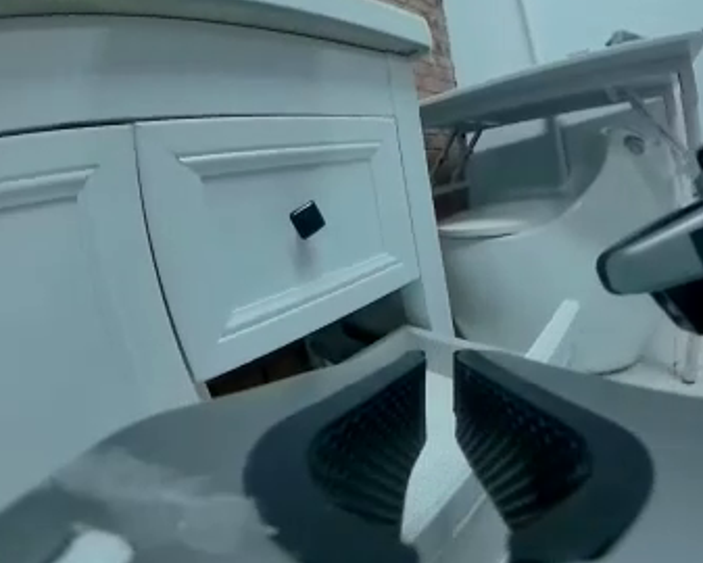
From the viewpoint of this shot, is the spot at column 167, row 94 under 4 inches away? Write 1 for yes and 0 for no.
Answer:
0
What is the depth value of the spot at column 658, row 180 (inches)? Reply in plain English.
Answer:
The camera sees the spot at column 658, row 180 at a depth of 17.0 inches.
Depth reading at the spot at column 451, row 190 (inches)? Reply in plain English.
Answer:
From the lens, the spot at column 451, row 190 is about 42.7 inches away.
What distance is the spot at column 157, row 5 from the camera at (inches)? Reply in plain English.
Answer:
The distance from the camera to the spot at column 157, row 5 is 7.3 inches.
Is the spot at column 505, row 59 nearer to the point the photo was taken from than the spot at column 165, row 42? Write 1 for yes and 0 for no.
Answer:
0
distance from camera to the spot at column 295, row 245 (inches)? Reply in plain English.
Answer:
The spot at column 295, row 245 sits 12.5 inches from the camera.
